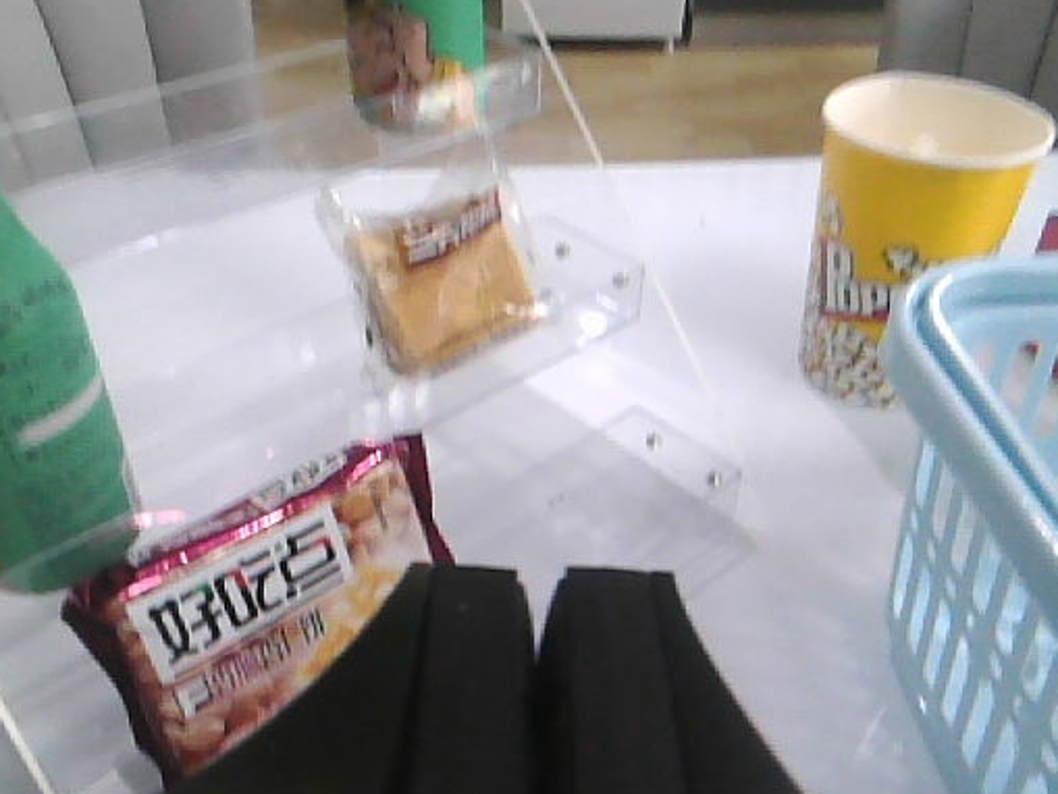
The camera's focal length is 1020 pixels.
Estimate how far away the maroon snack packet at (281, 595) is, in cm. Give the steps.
Physical size ≈ 13.2 cm
Edge pixels: (117, 689), (431, 510)
Size in pixels = √((431 - 117)² + (689 - 510)²) = 361 px
Distance from the camera = focal length × physical size / size in pixels = 1020 × 13.2 / 361 = 37.3 cm
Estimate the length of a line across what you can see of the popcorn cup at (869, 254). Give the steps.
Physical size ≈ 19.2 cm
Edge pixels: (806, 375), (961, 79)
Size in pixels = √((961 - 806)² + (375 - 79)²) = 334 px
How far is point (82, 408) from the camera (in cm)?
34.9
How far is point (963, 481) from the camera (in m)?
0.329
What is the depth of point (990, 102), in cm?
57.0
